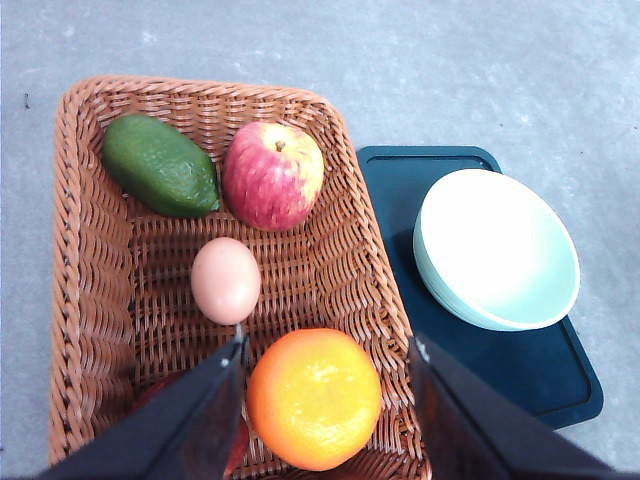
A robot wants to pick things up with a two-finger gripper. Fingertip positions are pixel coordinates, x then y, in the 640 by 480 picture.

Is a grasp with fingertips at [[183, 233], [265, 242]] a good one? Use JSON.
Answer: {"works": false, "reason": "slips"}

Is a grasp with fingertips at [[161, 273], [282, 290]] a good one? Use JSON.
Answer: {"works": true}

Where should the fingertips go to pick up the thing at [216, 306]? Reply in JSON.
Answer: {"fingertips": [[173, 283], [270, 295]]}

